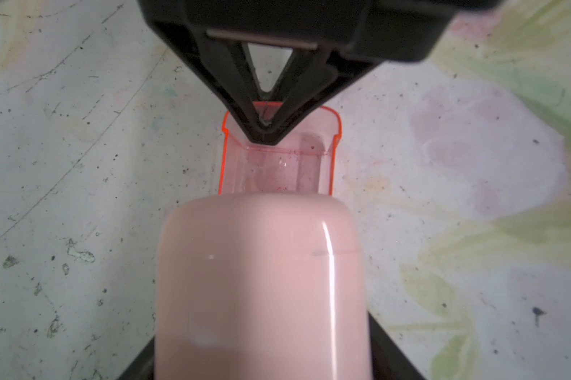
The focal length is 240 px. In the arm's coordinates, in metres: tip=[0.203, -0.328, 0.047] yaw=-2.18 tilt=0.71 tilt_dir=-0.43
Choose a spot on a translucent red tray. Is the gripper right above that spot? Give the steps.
Translucent red tray: pixel (277, 168)
Spot straight below the gripper: (270, 312)
Error right in the picture ≈ -0.002 m
Error up in the picture ≈ 0.063 m
Picture right, in the arm's axes = (cos(yaw), sin(yaw)) = (cos(-2.18), sin(-2.18)) = (-0.572, -0.820)
Picture up, in the arm's axes = (-sin(yaw), cos(yaw)) = (0.820, -0.572)
Move = error right × picture right + error up × picture up = -0.002 × (-0.572, -0.820) + 0.063 × (0.820, -0.572) = (0.053, -0.034) m
New position = tip + move = (0.203, -0.328) + (0.053, -0.034) = (0.256, -0.362) m
Distance to move = √(0.053² + (-0.034)²) = 0.063 m
Lined up (within 0.02 m)? 0.063 ≥ 0.02, so no
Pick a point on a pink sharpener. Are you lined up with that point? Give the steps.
Pink sharpener: pixel (262, 295)
Spot straight below the gripper: (270, 312)
Error right in the picture ≈ 0.006 m (as if seen from straight overhead; perspective puts the point's pixel left of the landing spot)
Error up in the picture ≈ 0.016 m
Picture right, in the arm's axes = (cos(yaw), sin(yaw)) = (cos(-2.18), sin(-2.18)) = (-0.572, -0.820)
Picture up, in the arm's axes = (-sin(yaw), cos(yaw)) = (0.820, -0.572)
Move = error right × picture right + error up × picture up = 0.006 × (-0.572, -0.820) + 0.016 × (0.820, -0.572) = (0.010, -0.014) m
New position = tip + move = (0.203, -0.328) + (0.010, -0.014) = (0.213, -0.342) m
Distance to move = √(0.010² + (-0.014)²) = 0.017 m
Lined up (within 0.02 m)? 0.017 < 0.02, so yes
